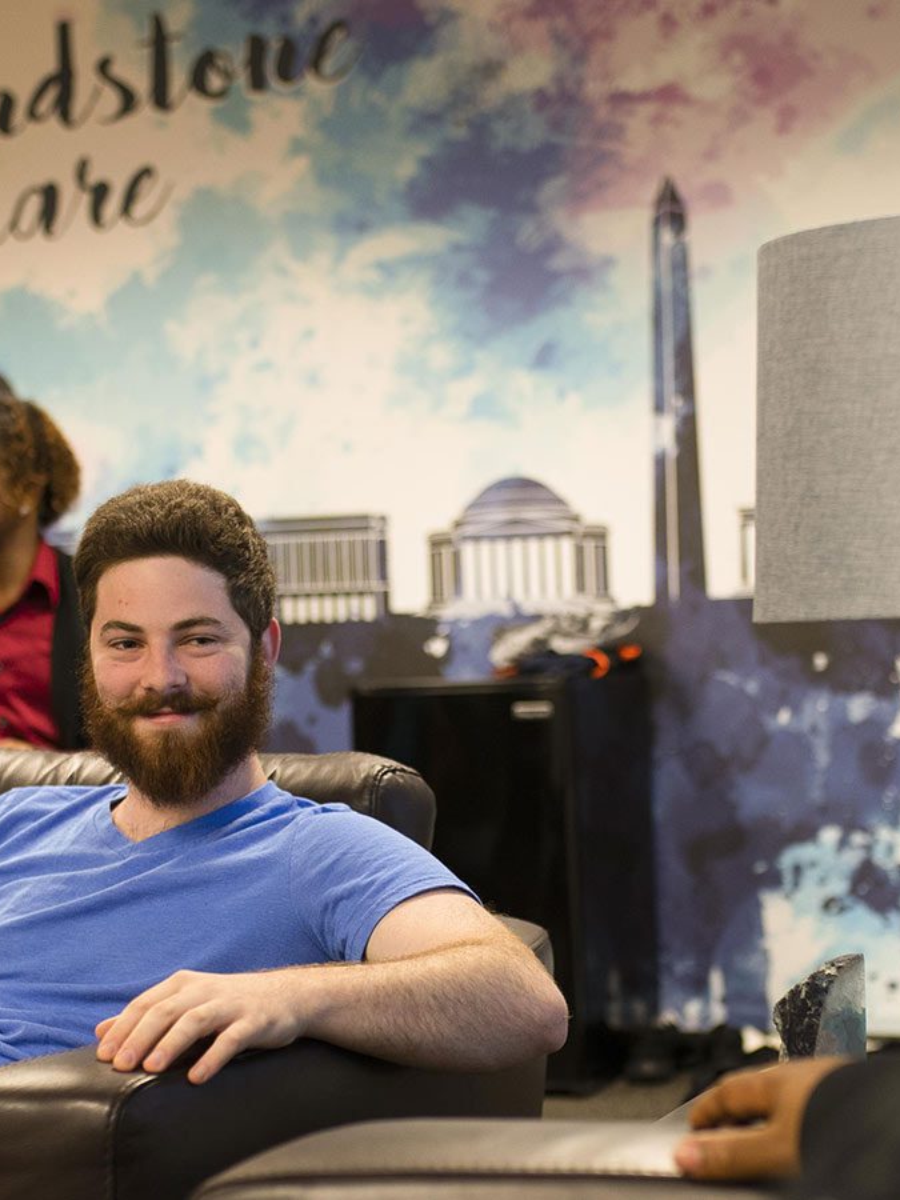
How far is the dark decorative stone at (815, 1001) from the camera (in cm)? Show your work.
Edges: (844, 954), (844, 1060)
True span ≈ 9.7 cm
Span in the image = 1060 − 954 = 106 px
Focal length ≈ 1830 px
Depth = focal length × true span ÷ span in the image = 1830 × 9.7 ÷ 106 = 167.5 cm
